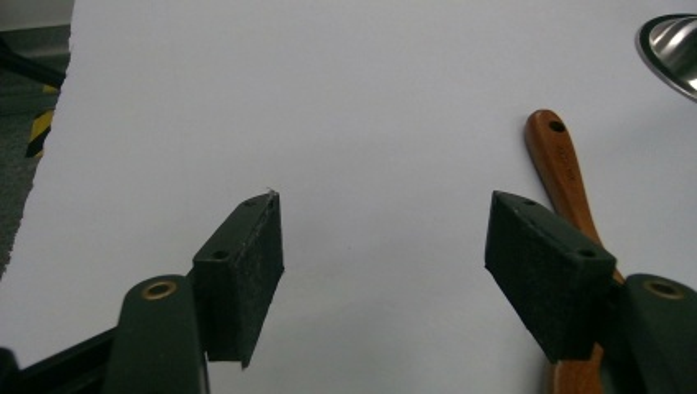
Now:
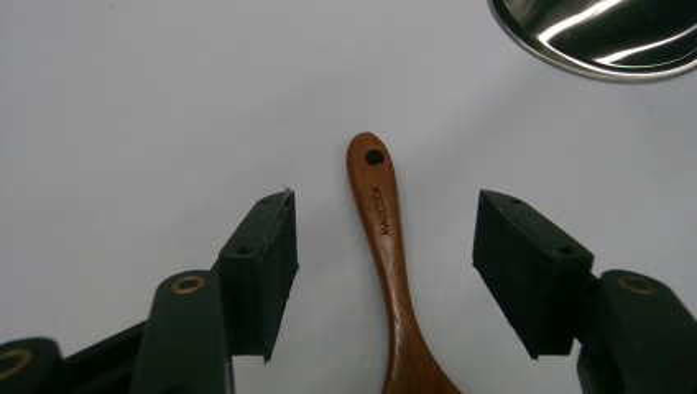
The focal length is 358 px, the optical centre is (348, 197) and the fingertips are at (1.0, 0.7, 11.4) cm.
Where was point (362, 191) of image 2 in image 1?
[546, 147]
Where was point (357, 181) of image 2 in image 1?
[543, 140]
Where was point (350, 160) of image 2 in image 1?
[535, 125]
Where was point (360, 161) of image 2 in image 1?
[545, 127]
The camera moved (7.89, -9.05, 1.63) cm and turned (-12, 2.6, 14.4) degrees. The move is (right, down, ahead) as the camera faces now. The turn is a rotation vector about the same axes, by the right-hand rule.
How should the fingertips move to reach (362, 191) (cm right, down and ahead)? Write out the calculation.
Same point in image 1: (546, 147)
Lens distortion: small
Corrected for the turn = (546, 147) rotated by (12, -2.6, -14.4) degrees = (509, 21)
Shift in y = 21 − 191 = -170 px
Pixels from centre = 21 − 197 = -176 px
Depth = (focal length × move down − pixels from centre × move ahead) ÷ shift = (358 × (-9.05) − (-176) × 1.63) ÷ (-170) = (-3239.9 − (-286.88)) ÷ (-170) = -2953.02 ÷ (-170) = 17.4 cm
Right of the camera = (x − centre x) × depth ÷ focal length = (362 − 348) × 17.4 ÷ 358 = 0.7 cm
Down from the camera = (y − centre y) × depth ÷ focal length = (191 − 197) × 17.4 ÷ 358 = -0.3 cm
From the fingertips = (right, down, depth) − fingertips = (0.7, -0.3, 17.4) − (1.0, 0.7, 11.4) = (-0.3, -1.0, 6.0) cm
Is that point where the fingertips would close? no
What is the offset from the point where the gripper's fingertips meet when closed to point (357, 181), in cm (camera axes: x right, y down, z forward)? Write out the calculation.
Same point in image 1: (543, 140)
Lens distortion: small
Corrected for the turn = (543, 140) rotated by (12, -2.6, -14.4) degrees = (505, 14)
Shift in y = 14 − 181 = -167 px
Pixels from centre = 14 − 197 = -183 px
Depth = (focal length × move down − pixels from centre × move ahead) ÷ shift = (358 × (-9.05) − (-183) × 1.63) ÷ (-167) = (-3239.9 − (-298.29)) ÷ (-167) = -2941.61 ÷ (-167) = 17.6 cm
Right of the camera = (x − centre x) × depth ÷ focal length = (357 − 348) × 17.6 ÷ 358 = 0.4 cm
Down from the camera = (y − centre y) × depth ÷ focal length = (181 − 197) × 17.6 ÷ 358 = -0.8 cm
From the fingertips = (right, down, depth) − fingertips = (0.4, -0.8, 17.6) − (1.0, 0.7, 11.4) = (-0.6, -1.5, 6.2) cm
Is that point where the fingertips would close? no
